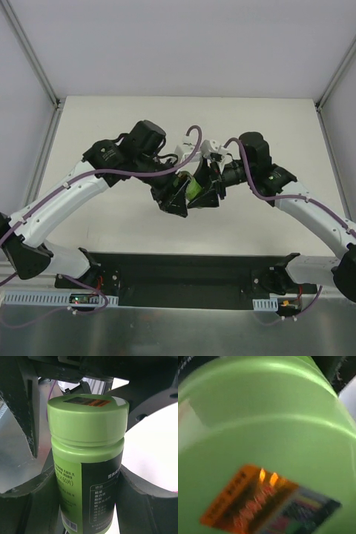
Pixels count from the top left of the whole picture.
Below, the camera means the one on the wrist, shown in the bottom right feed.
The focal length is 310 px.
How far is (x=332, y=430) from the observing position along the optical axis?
0.195 ft

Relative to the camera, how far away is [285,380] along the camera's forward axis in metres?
0.066

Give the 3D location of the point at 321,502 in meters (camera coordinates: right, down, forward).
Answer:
(0.012, 0.013, 0.069)

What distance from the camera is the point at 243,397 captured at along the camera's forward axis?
61 millimetres

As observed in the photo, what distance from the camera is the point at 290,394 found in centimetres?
6.2

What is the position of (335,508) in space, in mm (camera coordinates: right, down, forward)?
(16, 15, 71)

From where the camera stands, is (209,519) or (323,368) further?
(323,368)

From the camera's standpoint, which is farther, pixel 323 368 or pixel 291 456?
pixel 323 368

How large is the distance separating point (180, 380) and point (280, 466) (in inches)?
1.54

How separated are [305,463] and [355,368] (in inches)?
2.13

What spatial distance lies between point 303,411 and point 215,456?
0.019m

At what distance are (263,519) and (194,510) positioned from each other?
0.59 inches

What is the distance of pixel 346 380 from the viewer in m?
0.107

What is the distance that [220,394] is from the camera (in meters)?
0.064

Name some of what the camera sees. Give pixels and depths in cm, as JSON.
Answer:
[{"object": "green cap", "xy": [270, 490], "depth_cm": 6.5}]

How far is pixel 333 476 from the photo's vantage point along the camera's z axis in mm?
65

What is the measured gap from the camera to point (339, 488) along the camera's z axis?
0.068m
